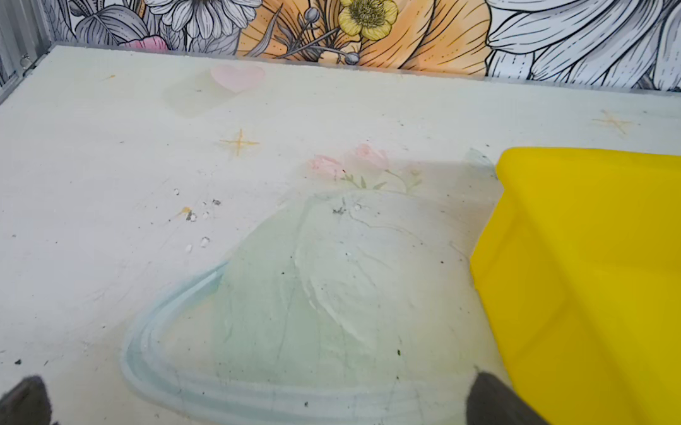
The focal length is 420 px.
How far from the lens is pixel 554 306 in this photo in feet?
0.636

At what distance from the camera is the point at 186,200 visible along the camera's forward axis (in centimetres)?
27.3

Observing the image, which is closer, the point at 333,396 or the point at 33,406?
the point at 33,406

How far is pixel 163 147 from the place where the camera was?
0.304m

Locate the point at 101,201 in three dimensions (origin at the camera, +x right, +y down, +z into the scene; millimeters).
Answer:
(-159, -6, 260)

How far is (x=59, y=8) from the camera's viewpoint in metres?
0.391

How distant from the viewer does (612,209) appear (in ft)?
0.854

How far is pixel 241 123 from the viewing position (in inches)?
13.33

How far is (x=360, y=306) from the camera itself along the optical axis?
246 millimetres

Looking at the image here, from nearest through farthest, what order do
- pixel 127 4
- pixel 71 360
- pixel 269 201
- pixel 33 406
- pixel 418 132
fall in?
1. pixel 33 406
2. pixel 71 360
3. pixel 269 201
4. pixel 418 132
5. pixel 127 4

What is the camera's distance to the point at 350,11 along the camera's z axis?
1.400 ft

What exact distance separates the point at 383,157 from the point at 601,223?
13.7 centimetres

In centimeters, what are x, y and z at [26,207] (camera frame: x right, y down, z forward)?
(-20.3, -0.2, 24.5)

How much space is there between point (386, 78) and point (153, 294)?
29.4 centimetres

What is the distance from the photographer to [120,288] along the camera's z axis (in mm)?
224

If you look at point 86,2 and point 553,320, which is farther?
point 86,2

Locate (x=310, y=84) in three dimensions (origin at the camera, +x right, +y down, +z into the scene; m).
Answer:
(-0.031, -0.115, 0.393)

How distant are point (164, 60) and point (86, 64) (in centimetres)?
7.3

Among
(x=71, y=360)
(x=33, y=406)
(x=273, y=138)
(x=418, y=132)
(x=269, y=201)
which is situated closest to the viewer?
(x=33, y=406)

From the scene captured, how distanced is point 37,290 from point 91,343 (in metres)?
0.047

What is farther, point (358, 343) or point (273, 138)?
point (273, 138)

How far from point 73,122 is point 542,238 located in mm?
323

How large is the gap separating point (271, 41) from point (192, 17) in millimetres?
88
